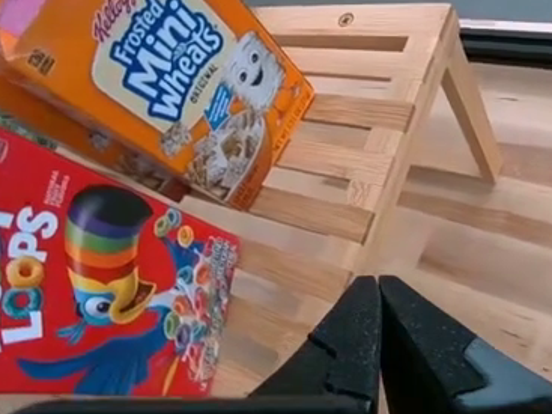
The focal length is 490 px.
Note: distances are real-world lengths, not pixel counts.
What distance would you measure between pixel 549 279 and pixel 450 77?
158 mm

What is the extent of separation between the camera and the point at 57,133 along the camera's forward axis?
229 mm

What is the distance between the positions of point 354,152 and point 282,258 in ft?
0.194

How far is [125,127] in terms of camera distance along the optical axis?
0.189 m

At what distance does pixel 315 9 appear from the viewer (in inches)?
10.86

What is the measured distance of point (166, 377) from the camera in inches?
8.12

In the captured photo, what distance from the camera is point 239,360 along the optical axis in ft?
0.711

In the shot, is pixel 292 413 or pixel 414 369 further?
pixel 414 369

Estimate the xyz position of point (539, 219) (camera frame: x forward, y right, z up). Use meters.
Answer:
(0.330, 0.188, -0.008)

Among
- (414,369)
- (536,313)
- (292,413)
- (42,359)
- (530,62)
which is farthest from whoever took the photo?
(530,62)

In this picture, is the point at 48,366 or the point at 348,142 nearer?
the point at 48,366

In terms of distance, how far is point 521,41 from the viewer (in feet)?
1.220

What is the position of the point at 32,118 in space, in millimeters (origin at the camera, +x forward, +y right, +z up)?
(219, -101, 37)

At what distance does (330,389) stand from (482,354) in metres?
0.023

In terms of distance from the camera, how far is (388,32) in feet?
0.798

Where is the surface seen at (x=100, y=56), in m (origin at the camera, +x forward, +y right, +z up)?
(0.172, -0.058, 0.050)

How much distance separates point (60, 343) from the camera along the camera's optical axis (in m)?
0.169

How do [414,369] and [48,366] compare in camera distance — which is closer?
[414,369]

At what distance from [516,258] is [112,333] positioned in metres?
0.271

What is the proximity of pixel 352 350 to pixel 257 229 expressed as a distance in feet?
0.562

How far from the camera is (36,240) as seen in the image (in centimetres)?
16.1

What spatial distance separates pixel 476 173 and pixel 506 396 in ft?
1.130

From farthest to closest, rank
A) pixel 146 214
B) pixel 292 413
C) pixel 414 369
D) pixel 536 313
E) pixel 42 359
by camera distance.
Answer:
pixel 536 313, pixel 146 214, pixel 42 359, pixel 414 369, pixel 292 413
